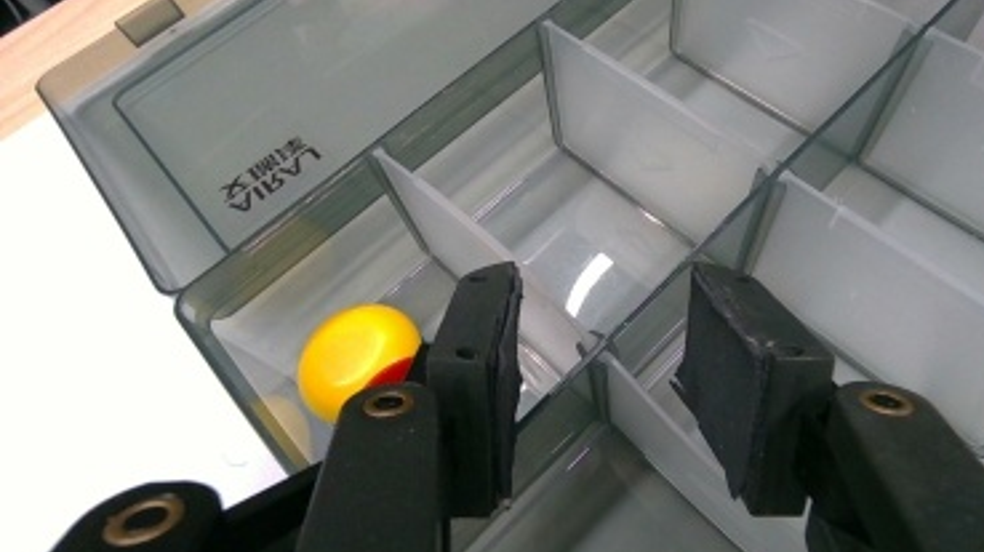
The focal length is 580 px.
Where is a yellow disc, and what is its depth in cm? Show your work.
Pixel: (364, 345)
Opposite edges: (300, 389), (408, 320)
Apparent size = √((408 - 300)² + (389 - 320)²) = 128 px
True size ≈ 2.7 cm
Distance from the camera = focal length · true size / apparent size = 580 · 2.7 / 128 = 12.2 cm
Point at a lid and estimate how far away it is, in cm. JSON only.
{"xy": [230, 97], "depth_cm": 18.8}
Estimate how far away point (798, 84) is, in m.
0.153
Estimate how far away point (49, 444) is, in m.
0.145
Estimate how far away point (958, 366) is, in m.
0.107
